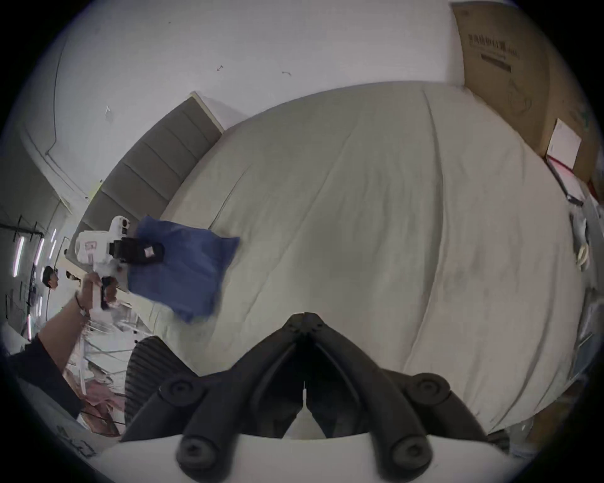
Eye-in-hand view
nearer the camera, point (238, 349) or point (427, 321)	point (427, 321)
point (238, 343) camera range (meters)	0.243
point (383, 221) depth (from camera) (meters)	0.250
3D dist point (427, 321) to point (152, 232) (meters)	0.474
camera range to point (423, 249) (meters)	0.207
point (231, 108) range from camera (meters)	0.889
